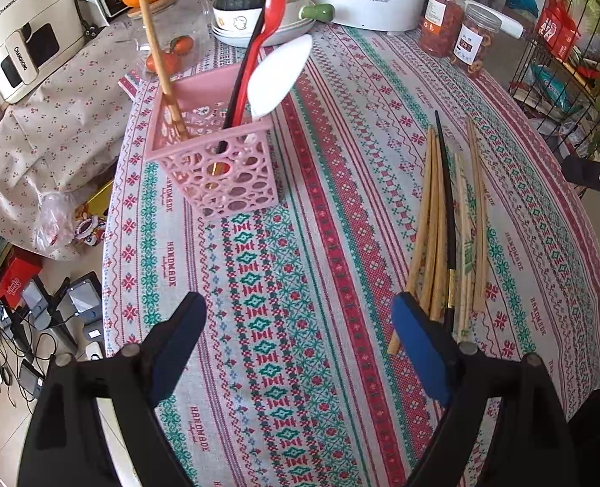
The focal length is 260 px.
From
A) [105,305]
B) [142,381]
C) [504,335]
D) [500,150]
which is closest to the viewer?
[142,381]

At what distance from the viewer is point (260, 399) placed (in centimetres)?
16.3

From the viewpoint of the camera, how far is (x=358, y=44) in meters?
0.310

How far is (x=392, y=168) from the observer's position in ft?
0.752

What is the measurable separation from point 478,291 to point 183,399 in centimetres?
25.3

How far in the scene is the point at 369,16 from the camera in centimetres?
28.7

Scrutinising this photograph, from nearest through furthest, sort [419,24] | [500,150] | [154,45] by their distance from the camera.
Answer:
[154,45] → [500,150] → [419,24]

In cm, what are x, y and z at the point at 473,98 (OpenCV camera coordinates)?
(25.0, -20.1, 27.0)

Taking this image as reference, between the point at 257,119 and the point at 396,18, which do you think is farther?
the point at 396,18

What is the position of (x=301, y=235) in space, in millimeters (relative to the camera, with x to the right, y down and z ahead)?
(1, -6, 210)

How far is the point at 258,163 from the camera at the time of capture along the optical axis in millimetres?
162

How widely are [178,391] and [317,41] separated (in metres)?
0.468

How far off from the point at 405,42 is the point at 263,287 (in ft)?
1.441

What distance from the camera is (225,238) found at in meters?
0.213

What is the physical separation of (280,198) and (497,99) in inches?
14.49

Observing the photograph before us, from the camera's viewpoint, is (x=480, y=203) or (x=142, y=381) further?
(x=480, y=203)

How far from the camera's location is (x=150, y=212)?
22.3cm

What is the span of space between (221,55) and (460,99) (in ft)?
1.170

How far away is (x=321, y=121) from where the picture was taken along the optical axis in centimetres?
25.2

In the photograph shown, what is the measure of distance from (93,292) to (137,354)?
468 mm

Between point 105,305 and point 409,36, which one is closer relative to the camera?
point 105,305

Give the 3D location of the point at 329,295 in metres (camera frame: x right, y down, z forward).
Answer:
(0.022, 0.039, 0.192)

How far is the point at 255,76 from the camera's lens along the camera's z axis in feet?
0.363
